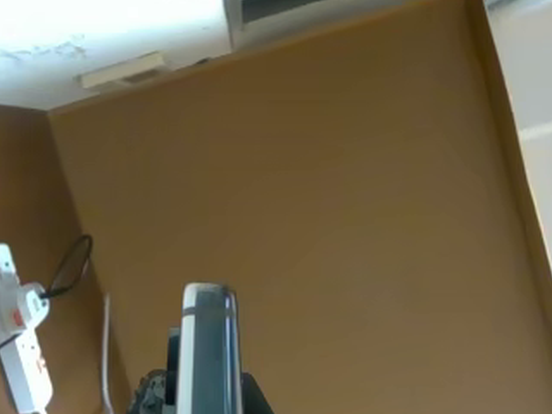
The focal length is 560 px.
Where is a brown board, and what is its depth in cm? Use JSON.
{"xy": [299, 175], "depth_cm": 98.5}
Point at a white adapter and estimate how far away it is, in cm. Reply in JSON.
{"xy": [14, 302], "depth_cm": 64.6}
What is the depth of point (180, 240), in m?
1.03
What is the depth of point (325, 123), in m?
0.97
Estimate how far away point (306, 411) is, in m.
1.03
